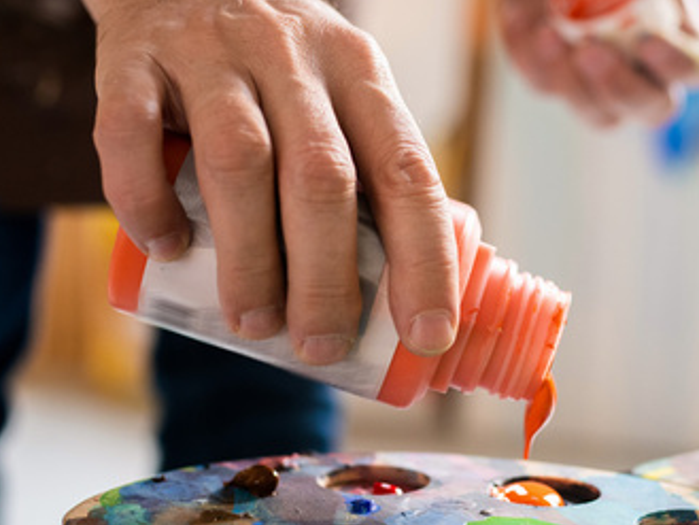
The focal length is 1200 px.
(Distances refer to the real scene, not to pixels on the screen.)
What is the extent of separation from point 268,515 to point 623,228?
2.18 m

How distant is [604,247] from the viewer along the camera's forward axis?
2.59 m

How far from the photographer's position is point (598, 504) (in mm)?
527

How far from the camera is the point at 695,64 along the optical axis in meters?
0.80

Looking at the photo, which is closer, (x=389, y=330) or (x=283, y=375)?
(x=389, y=330)

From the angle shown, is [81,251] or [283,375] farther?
[81,251]

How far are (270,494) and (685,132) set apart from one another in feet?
7.08

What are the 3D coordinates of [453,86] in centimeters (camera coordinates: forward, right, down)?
(267, 23, -39)

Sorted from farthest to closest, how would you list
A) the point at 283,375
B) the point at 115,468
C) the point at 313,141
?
the point at 115,468
the point at 283,375
the point at 313,141

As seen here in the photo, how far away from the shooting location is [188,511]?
501 millimetres

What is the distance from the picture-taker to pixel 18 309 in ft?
3.12

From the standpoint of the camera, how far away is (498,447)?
2543 mm

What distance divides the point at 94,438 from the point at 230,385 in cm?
181

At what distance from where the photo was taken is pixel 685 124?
98.6 inches

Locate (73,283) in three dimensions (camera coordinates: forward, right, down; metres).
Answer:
(3.27, -0.73, 0.06)

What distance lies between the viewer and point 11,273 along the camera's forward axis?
0.95 m

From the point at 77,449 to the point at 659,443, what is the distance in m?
1.26

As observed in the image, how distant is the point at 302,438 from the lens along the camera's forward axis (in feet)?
2.99

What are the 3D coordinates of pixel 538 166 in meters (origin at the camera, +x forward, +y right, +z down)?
(2.61, 0.41, -0.21)

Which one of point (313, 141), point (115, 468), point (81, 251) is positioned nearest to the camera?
point (313, 141)

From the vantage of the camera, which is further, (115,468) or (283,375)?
(115,468)

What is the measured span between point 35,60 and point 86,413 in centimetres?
201

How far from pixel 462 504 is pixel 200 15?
0.77 ft
